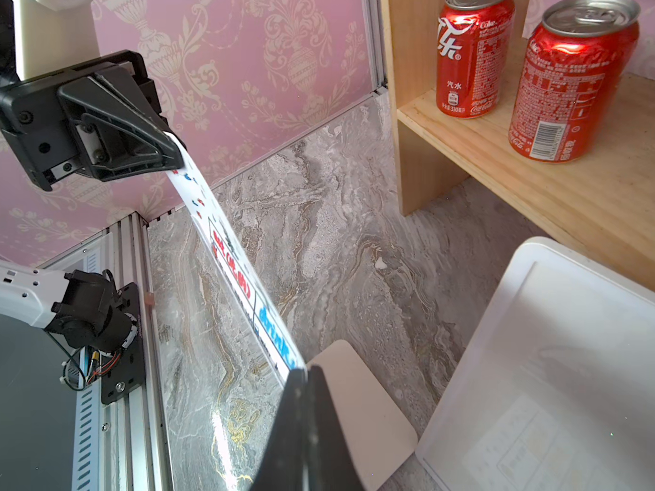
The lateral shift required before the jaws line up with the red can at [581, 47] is 7.5 in to the right.
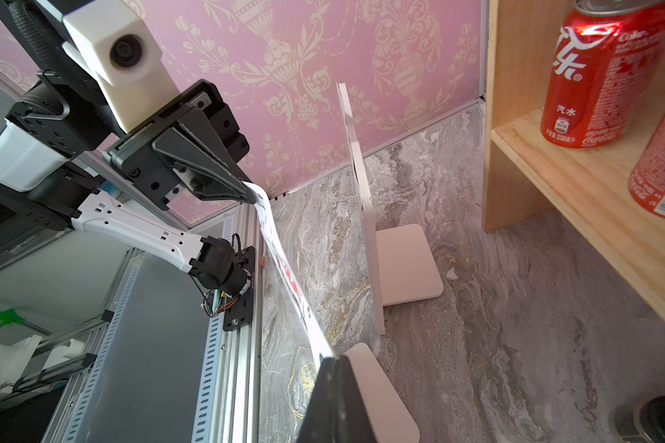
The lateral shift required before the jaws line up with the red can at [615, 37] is 7.7 in to the right.
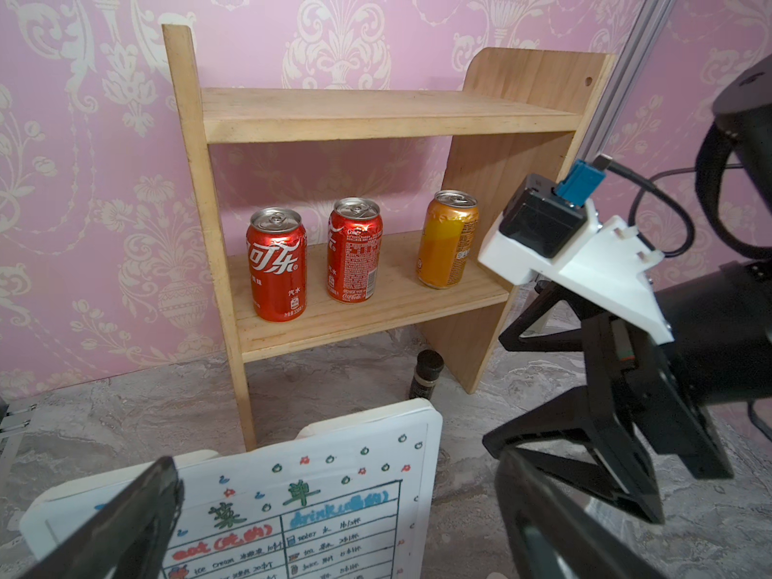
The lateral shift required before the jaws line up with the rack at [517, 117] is 6.8 in to the right.
